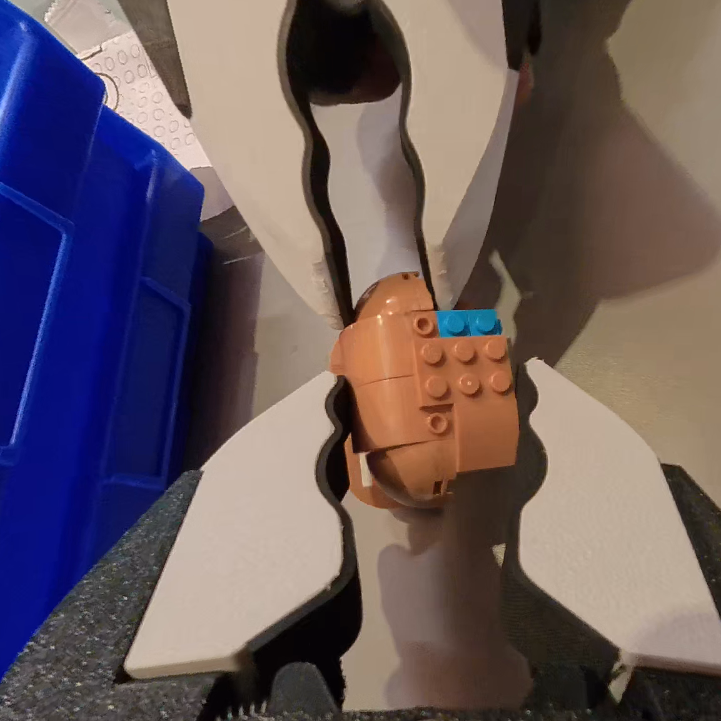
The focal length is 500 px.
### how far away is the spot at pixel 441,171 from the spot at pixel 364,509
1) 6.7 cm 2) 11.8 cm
2

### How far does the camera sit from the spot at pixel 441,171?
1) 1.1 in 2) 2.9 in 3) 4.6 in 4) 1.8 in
3

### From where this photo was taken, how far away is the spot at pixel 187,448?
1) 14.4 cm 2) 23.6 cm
2

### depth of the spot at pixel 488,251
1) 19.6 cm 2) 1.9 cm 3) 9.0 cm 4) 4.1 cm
1

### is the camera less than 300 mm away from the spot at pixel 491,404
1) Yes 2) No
1

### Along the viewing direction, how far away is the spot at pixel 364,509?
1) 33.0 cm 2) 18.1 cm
2

